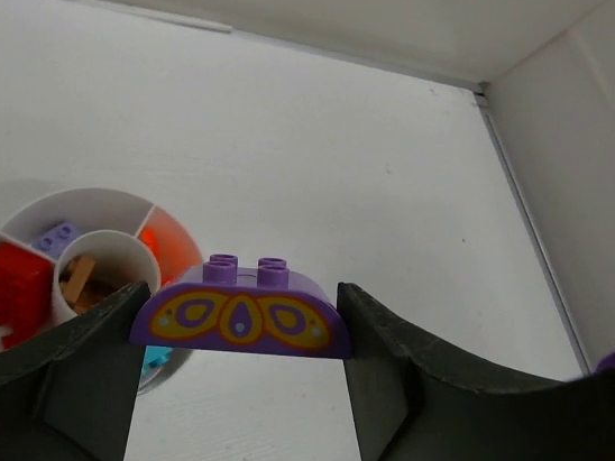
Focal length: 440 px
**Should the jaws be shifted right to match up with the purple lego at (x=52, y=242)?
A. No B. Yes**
A

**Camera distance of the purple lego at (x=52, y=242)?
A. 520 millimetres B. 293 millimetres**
B

